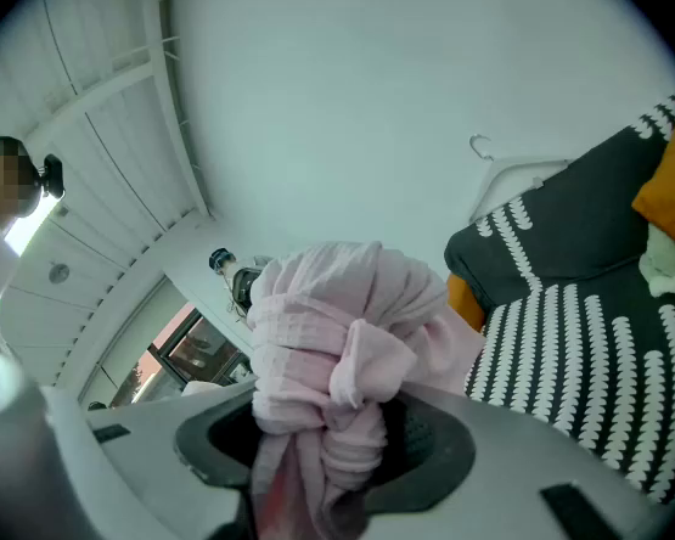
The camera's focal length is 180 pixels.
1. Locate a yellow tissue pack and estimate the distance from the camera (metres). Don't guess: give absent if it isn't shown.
absent
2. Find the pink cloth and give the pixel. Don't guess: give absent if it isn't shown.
(338, 383)
